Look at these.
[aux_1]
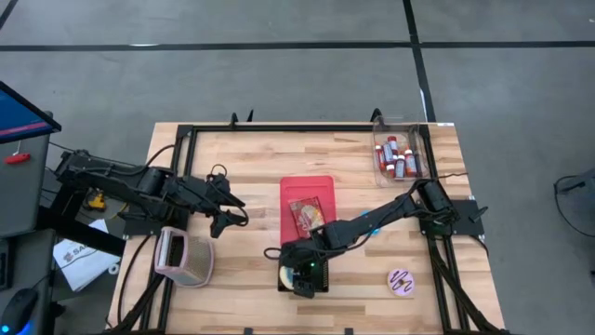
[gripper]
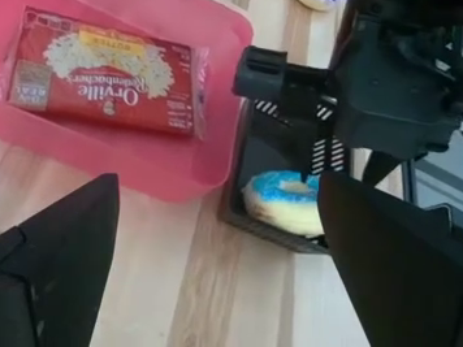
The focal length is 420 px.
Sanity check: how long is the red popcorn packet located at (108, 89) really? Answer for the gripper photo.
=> 17.0 centimetres
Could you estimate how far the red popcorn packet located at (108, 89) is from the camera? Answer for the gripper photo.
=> 36.5 centimetres
